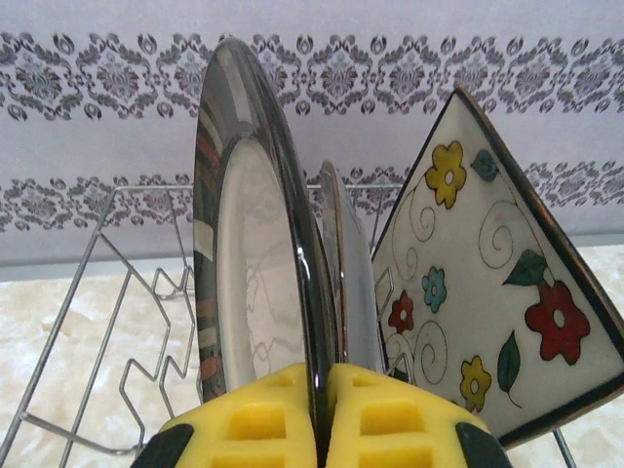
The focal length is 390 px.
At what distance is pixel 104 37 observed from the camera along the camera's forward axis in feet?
0.918

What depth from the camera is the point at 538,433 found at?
17.3 centimetres

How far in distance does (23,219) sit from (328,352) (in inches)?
17.69

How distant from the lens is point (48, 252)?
0.437 metres

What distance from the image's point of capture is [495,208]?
0.227 metres

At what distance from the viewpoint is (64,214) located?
15.84 inches

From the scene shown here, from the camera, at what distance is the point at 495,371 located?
0.708 ft

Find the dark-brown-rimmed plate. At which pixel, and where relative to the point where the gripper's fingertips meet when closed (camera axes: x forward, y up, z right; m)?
(244, 263), offset (0.131, 0.020, -0.040)

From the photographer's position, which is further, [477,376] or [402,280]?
[402,280]

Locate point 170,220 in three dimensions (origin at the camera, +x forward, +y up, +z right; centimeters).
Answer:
(42.7, 1.9, -15.8)

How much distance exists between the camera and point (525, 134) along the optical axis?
39.1cm

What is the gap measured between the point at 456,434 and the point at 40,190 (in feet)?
1.430

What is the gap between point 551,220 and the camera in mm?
174

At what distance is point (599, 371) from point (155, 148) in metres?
0.358

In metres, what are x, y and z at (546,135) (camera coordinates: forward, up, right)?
(0.395, 0.107, 0.244)

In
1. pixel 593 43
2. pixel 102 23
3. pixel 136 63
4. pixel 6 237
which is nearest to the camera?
pixel 102 23

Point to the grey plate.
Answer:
[356, 283]

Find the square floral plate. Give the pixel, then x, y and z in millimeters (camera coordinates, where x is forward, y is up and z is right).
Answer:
(487, 292), at (233, -33, 107)

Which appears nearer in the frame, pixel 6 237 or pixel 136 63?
pixel 136 63

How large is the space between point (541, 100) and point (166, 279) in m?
0.426
